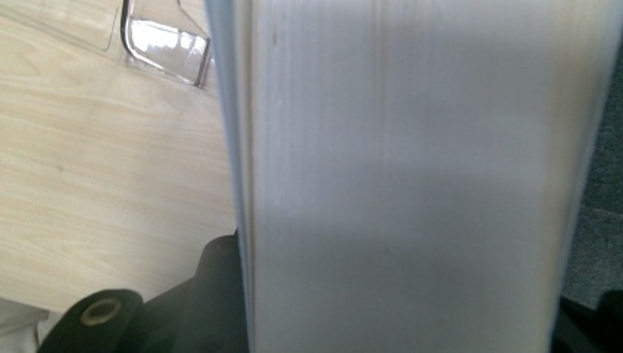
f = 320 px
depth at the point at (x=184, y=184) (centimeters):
31
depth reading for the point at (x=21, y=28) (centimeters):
30
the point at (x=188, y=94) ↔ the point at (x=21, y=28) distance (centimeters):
17
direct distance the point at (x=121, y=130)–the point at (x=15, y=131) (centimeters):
11
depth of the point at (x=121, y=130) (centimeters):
31
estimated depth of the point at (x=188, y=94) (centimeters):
30
